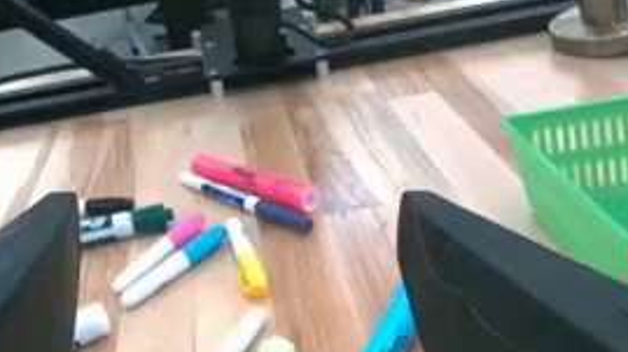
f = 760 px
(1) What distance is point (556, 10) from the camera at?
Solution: 80.5cm.
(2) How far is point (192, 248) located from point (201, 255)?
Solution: 0.8cm.
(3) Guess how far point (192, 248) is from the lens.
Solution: 47.8cm.
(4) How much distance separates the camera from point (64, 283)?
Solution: 9.2cm.
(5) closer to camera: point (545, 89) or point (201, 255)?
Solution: Point (201, 255).
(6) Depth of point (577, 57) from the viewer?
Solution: 72.6cm.
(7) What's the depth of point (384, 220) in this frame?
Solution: 50.4cm.
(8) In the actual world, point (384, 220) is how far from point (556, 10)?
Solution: 40.9cm.
